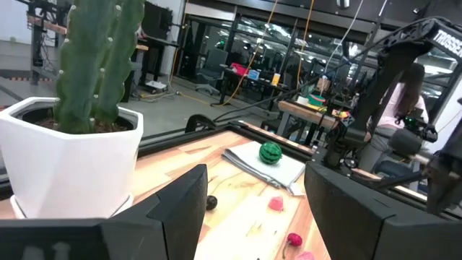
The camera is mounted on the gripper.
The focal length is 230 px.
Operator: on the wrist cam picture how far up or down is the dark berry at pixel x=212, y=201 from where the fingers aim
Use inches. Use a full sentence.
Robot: In the gripper's frame, the dark berry at pixel x=212, y=201's up/down displacement from the approach line is 7.4 inches down.
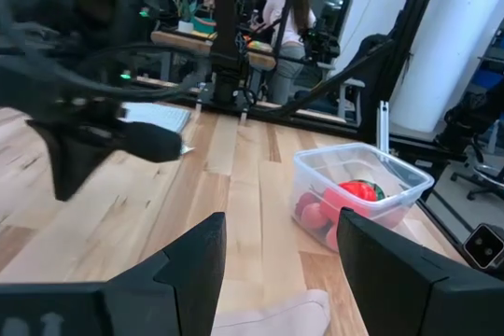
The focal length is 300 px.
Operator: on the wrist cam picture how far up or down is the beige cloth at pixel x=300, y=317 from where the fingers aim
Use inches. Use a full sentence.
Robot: In the gripper's frame, the beige cloth at pixel x=300, y=317's up/down displacement from the approach line is 6.2 inches down.
